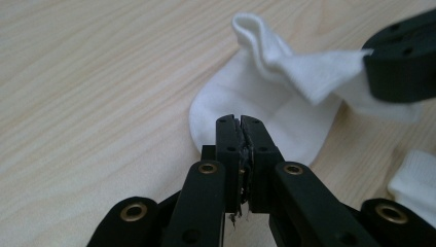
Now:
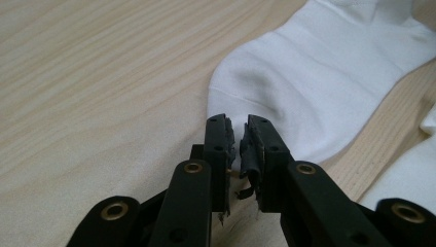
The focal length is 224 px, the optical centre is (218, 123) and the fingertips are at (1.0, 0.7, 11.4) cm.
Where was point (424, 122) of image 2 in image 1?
[391, 184]
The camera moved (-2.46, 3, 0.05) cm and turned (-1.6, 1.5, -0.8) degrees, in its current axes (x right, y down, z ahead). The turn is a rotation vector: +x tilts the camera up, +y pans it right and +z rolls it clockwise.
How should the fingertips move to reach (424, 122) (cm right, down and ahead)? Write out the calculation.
Match in image 1: (391, 184)
Lens distortion: small
Without the rotation = (391, 184) rotated by (1.6, -1.5, 0.8) degrees = (380, 179)
Shift in y = 179 - 122 = 57 px
Pixels from centre = 179 - 123 = 56 px
Depth = (focal length · move down - pixels from centre · move ahead) / shift = (224 · 3 - 56 · 0.05) / 57 = (672 - 2.8) / 57 = 669.2 / 57 = 11.7 cm
Right of the camera = (x - centre x) · depth / focal length = (424 - 218) · 11.7 / 224 = 10.8 cm
Down from the camera = (y - centre y) · depth / focal length = (122 - 123) · 11.7 / 224 = -0.1 cm
From the fingertips = (right, down, depth) - fingertips = (10.8, -0.1, 11.7) - (1.0, 0.7, 11.4) = (9.8, -0.8, 0.3) cm
If I closed now, would that point be between the fingertips? no
